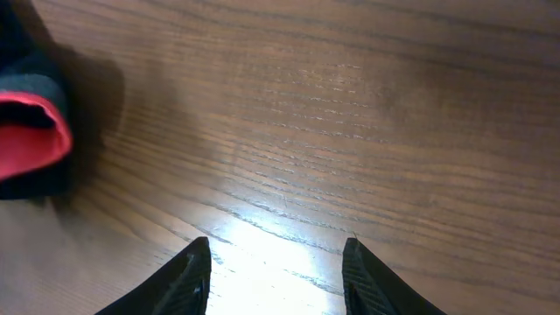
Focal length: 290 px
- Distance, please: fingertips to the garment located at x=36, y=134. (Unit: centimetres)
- 25.7 cm
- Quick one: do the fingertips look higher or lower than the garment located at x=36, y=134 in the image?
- lower
